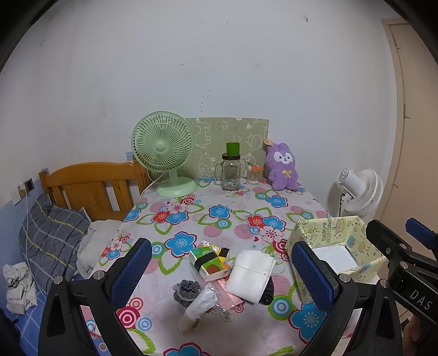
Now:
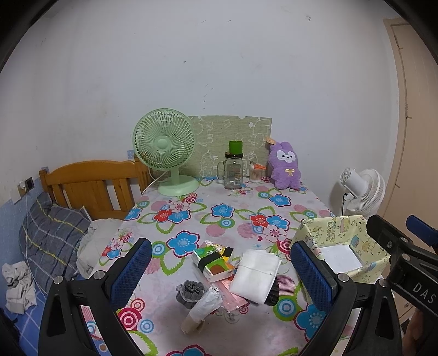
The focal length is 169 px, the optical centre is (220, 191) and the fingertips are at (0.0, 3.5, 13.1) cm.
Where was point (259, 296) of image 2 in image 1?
[253, 296]
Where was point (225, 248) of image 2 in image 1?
[221, 248]
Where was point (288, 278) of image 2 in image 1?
[283, 278]
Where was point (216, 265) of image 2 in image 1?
[212, 265]
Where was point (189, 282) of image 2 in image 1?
[186, 281]
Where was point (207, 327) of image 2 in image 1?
[203, 326]
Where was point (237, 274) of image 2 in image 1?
[232, 274]
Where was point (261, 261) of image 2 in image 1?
[256, 261]
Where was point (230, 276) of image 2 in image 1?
[226, 275]
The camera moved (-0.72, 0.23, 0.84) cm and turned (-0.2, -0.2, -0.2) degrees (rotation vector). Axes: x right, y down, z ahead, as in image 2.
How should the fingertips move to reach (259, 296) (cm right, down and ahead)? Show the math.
Same point in image 1: (253, 296)
Lens distortion: too large to triangulate
Depth ≈ 22.9 cm
Right of the camera ≈ 6.2 cm
Down from the camera ≈ 17.0 cm
From the fingertips = (right, down, depth) - fingertips = (6.2, 17.0, 22.9) - (0.0, 3.5, 13.1) = (6.2, 13.5, 9.8) cm
Between the fingers? no
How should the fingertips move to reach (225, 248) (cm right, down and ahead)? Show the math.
Same point in image 1: (221, 248)
Lens distortion: small
Corrected for the turn = (221, 248) rotated by (0.2, 0.2, 0.2) degrees = (221, 247)
Disparity in x = 221 - 225 = -4 px, too small to triangulate
Depth ≈ 35.4 cm
Right of the camera ≈ 0.9 cm
Down from the camera ≈ 12.4 cm
From the fingertips = (right, down, depth) - fingertips = (0.9, 12.4, 35.4) - (0.0, 3.5, 13.1) = (0.9, 8.9, 22.3) cm
Between the fingers? no
